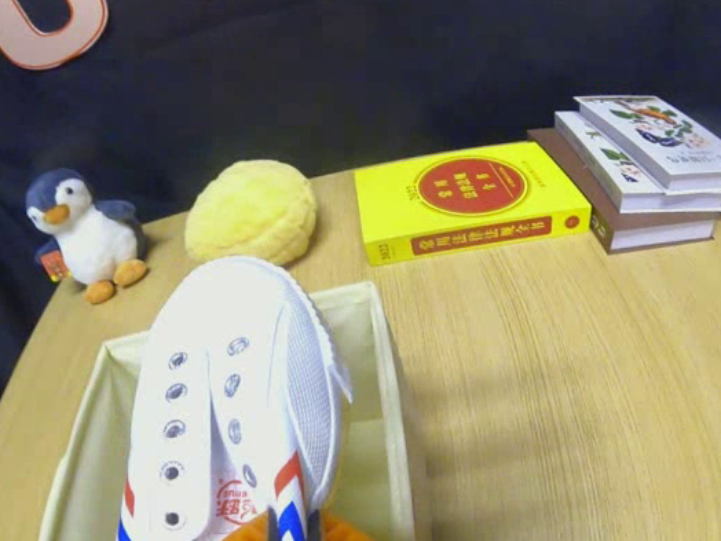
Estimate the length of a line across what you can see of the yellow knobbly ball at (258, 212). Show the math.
Real span ~ 14.8 cm
Edge pixels: (189, 210), (317, 214)
Span in pixels = sqrt((317 - 189)**2 + (214 - 210)**2) = 128 px
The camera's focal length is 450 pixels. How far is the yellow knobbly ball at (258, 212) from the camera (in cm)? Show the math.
Depth = focal length * real span / span in pixels = 450 * 14.8 / 128 = 52.0 cm
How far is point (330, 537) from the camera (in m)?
0.12
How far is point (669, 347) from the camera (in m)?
0.30
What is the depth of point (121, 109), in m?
0.66
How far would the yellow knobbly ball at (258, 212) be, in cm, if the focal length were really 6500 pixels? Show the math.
Depth = focal length * real span / span in pixels = 6500 * 14.8 / 128 = 751.6 cm
